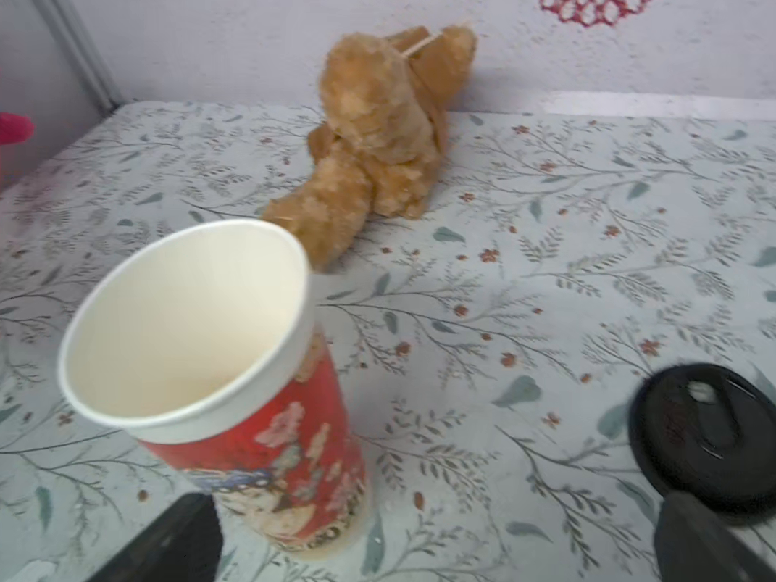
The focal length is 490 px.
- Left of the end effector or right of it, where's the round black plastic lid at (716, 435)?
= right
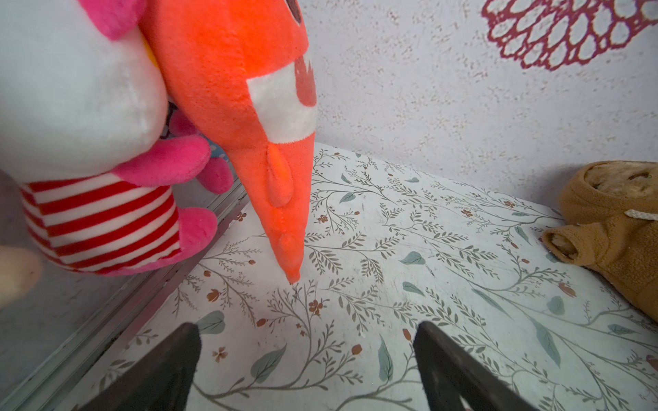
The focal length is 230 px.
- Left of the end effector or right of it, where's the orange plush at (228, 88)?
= left
